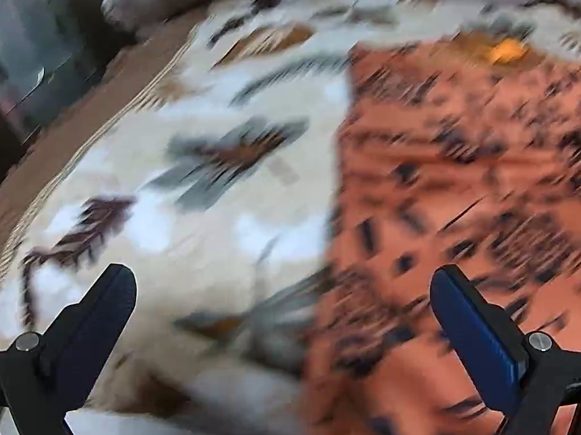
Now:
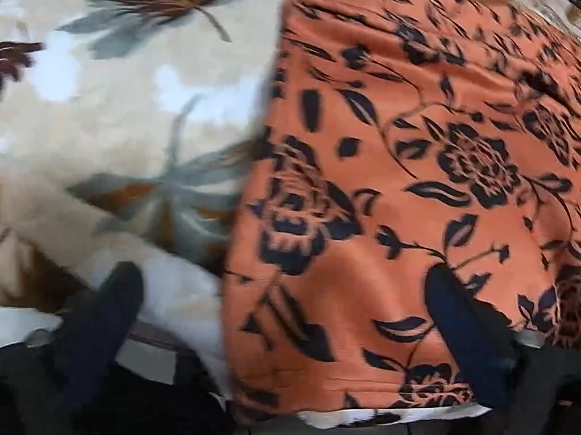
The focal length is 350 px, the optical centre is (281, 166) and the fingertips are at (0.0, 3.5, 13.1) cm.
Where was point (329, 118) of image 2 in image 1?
[385, 241]
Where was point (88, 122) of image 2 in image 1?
[184, 269]
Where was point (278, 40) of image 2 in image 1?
[335, 175]
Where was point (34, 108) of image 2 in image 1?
[136, 257]
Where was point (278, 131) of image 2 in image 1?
[341, 264]
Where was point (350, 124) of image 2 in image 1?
[404, 241]
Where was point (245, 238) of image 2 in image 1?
[318, 355]
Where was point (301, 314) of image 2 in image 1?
[369, 407]
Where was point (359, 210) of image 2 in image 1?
[417, 315]
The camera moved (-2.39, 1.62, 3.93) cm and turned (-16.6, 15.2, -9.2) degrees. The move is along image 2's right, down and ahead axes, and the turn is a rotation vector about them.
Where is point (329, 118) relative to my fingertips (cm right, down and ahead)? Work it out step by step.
Match in image 1: (385, 241)
Lens distortion: too large to triangulate
Depth ≈ 20.2 cm
Right of the camera = (x − centre x) × depth ÷ focal length = (329 − 281) × 20.2 ÷ 350 = 2.8 cm
Down from the camera = (y − centre y) × depth ÷ focal length = (118 − 166) × 20.2 ÷ 350 = -2.8 cm
From the fingertips = (right, down, depth) − fingertips = (2.8, -2.8, 20.2) − (0.0, 3.5, 13.1) = (2.8, -6.3, 7.1) cm
Between the fingers? no
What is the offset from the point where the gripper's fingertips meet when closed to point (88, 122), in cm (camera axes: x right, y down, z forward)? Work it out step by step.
Match in image 1: (184, 269)
Lens distortion: too large to triangulate
Depth ≈ 19.1 cm
Right of the camera ≈ -11.9 cm
Down from the camera ≈ -2.7 cm
From the fingertips = (right, down, depth) − fingertips = (-11.9, -2.7, 19.1) − (0.0, 3.5, 13.1) = (-11.9, -6.2, 6.0) cm
Between the fingers? no
